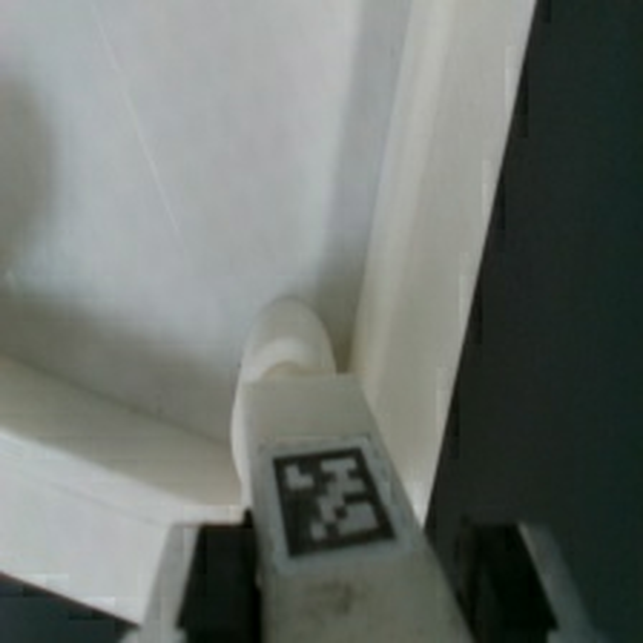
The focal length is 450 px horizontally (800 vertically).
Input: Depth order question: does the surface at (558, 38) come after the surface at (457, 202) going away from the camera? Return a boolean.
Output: true
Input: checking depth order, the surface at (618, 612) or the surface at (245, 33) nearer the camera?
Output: the surface at (245, 33)
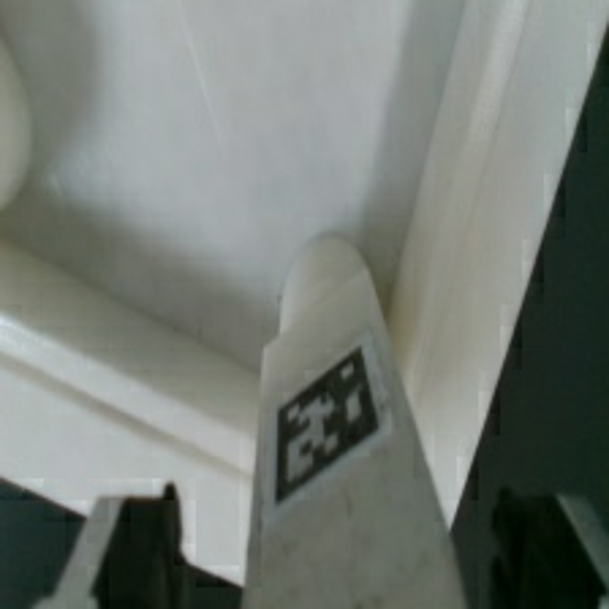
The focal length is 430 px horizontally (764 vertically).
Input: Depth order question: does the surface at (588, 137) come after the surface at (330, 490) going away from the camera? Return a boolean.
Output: true
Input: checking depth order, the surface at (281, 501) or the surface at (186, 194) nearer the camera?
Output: the surface at (281, 501)
